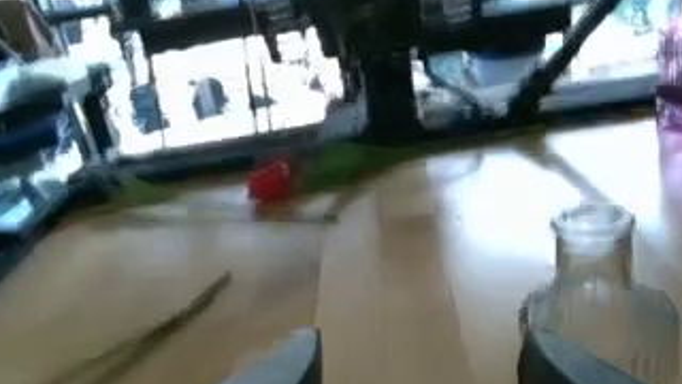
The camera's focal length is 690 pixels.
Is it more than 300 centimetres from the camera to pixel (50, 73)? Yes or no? no
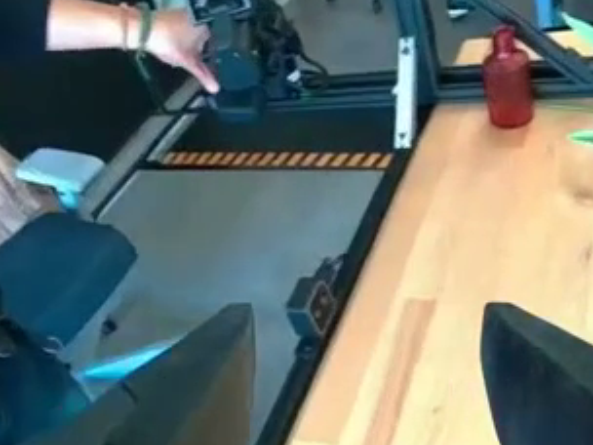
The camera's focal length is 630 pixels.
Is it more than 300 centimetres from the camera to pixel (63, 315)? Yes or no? no
